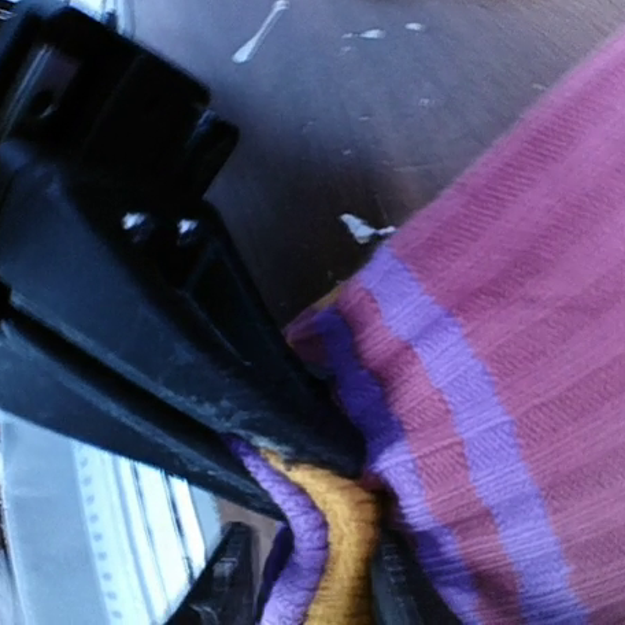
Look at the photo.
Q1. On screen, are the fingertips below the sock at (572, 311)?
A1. Yes.

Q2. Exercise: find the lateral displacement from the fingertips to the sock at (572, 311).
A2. Relative to the jaws, the side-to-side position of the sock at (572, 311) is 4.2 cm right.

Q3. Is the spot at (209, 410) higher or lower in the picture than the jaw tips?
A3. In the picture, the spot at (209, 410) appears higher than the jaw tips.

